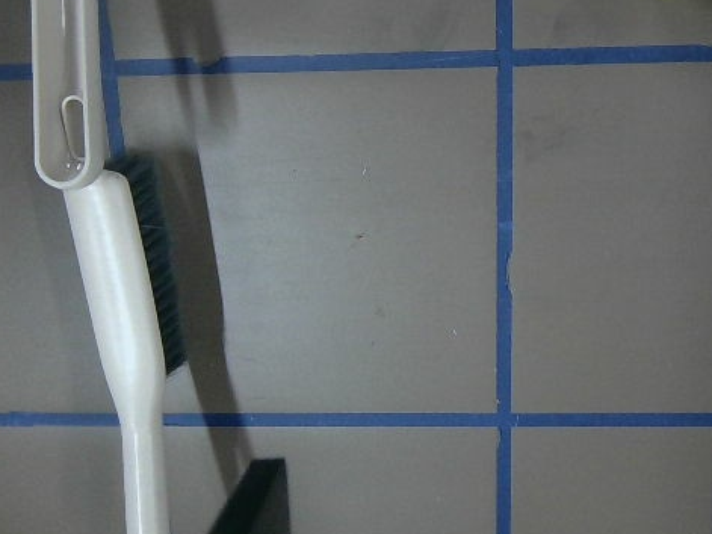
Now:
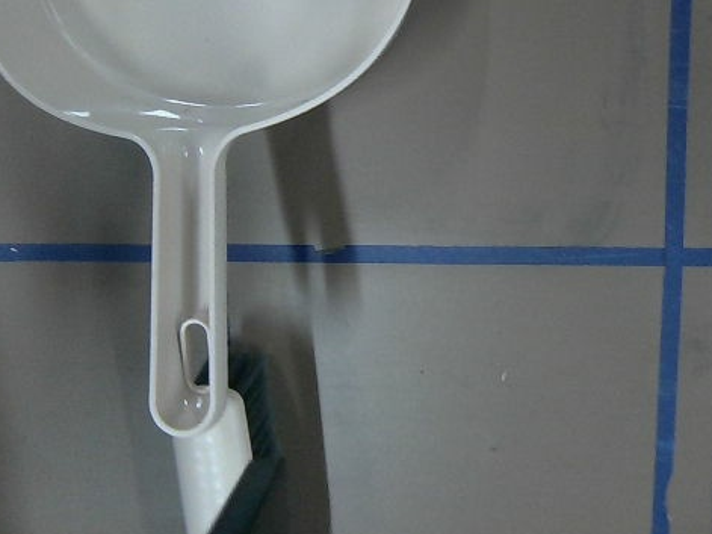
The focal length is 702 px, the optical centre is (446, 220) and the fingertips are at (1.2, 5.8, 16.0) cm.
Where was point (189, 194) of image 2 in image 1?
out of view
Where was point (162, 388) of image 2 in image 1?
[46, 150]
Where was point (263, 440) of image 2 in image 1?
[156, 229]
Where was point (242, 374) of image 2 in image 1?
[131, 167]
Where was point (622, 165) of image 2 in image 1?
out of view
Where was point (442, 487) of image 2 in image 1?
[317, 272]
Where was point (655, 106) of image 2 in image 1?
out of view
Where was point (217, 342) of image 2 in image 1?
[92, 114]
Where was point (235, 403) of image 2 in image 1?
[120, 182]
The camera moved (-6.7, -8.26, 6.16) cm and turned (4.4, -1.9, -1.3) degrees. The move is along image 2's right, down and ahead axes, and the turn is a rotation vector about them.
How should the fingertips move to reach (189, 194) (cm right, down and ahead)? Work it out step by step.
Match in image 1: out of view, so can't triangulate
Depth ≈ 31.0 cm
Right of the camera = (x − centre x) × depth ÷ focal length = (189 − 446) × 31.0 ÷ 702 = -11.3 cm
Down from the camera = (y − centre y) × depth ÷ focal length = (194 − 220) × 31.0 ÷ 702 = -1.1 cm
Offset = (right, down, depth) − fingertips = (-11.3, -1.1, 31.0) − (1.2, 5.8, 16.0) = (-12.5, -6.9, 15.0) cm
Between the fingers? no
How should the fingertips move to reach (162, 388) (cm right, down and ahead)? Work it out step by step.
Match in image 1: (46, 150)
Lens distortion: small
With the camera's turn undone = (46, 150) rotated by (-4.4, 1.9, 1.3) degrees = (79, 196)
Disparity in y = 196 − 388 = -192 px
Pixels from centre = 196 − 220 = -24 px
Depth = (focal length × move down − pixels from centre × move ahead) ÷ disparity = (702 × (-8.26) − (-24) × 6.16) ÷ (-192) = (-5798.52 − (-147.84)) ÷ (-192) = -5650.68 ÷ (-192) = 29.4 cm
Right of the camera = (x − centre x) × depth ÷ focal length = (162 − 446) × 29.4 ÷ 702 = -11.9 cm
Down from the camera = (y − centre y) × depth ÷ focal length = (388 − 220) × 29.4 ÷ 702 = 7.0 cm
Offset = (right, down, depth) − fingertips = (-11.9, 7.0, 29.4) − (1.2, 5.8, 16.0) = (-13.1, 1.2, 13.4) cm
Between the fingers? no
